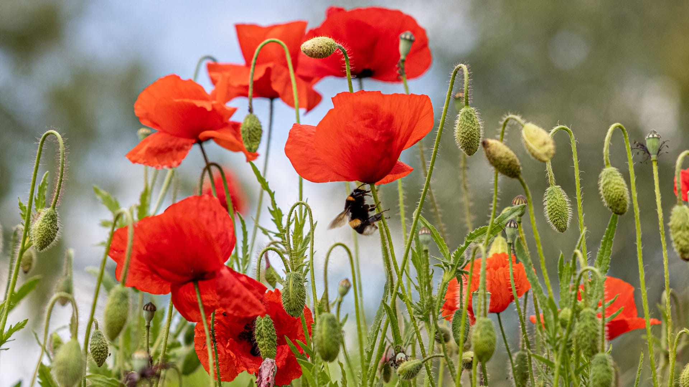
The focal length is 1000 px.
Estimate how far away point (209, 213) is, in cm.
40.0
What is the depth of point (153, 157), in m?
0.52
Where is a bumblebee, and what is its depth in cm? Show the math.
Position in the image: (357, 213)
Edges: (340, 212), (382, 218)
Size in pixels = sqrt((382 - 340)**2 + (218 - 212)**2) = 42 px
Actual size ~ 2.0 cm
Depth = focal length * actual size / size in pixels = 1000 * 2.0 / 42 = 47.6 cm
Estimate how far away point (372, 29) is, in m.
0.56
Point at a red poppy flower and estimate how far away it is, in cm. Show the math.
Position in the image: (188, 259)
Edges: (122, 228), (264, 307)
Size in pixels = sqrt((264 - 122)**2 + (307 - 228)**2) = 162 px
Actual size ~ 6.3 cm
Depth = focal length * actual size / size in pixels = 1000 * 6.3 / 162 = 38.9 cm
